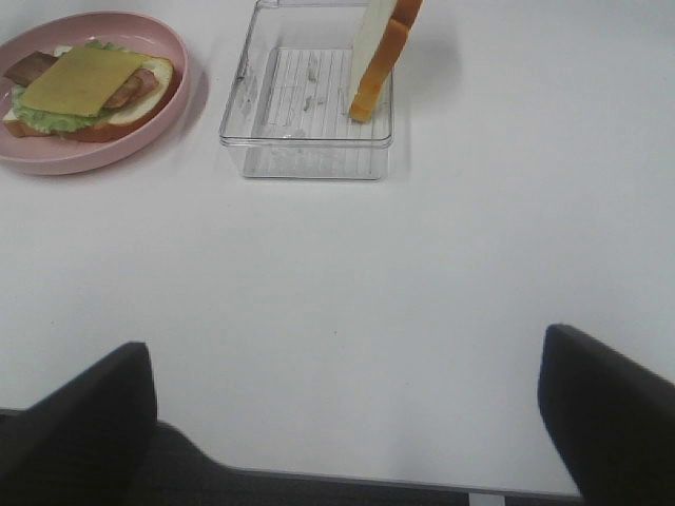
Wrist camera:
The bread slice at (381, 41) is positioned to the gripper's right.
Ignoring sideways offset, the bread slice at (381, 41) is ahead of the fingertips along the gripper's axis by 31.3cm.
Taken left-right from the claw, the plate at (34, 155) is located 24.9cm left.
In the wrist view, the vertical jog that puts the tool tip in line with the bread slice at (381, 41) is 6.6cm up.
